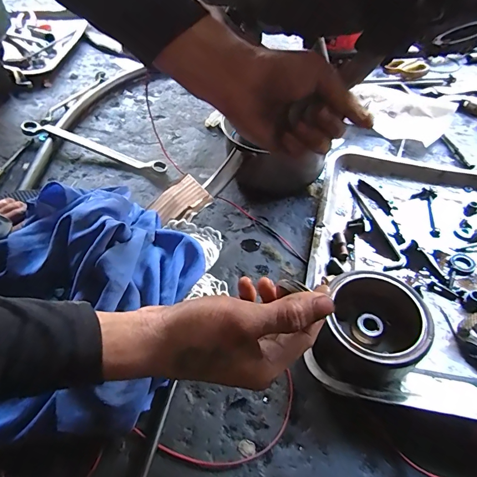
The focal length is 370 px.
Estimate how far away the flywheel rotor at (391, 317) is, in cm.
38.2
